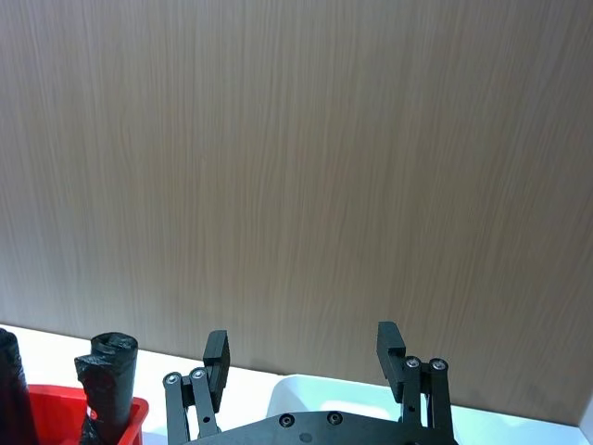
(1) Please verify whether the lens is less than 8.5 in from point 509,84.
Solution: no
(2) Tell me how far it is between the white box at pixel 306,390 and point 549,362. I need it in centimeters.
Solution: 34 cm
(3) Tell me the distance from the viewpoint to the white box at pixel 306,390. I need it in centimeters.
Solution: 41 cm
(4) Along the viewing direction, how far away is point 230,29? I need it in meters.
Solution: 0.42 m
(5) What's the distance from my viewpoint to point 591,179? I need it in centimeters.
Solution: 40 cm
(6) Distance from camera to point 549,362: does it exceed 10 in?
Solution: yes
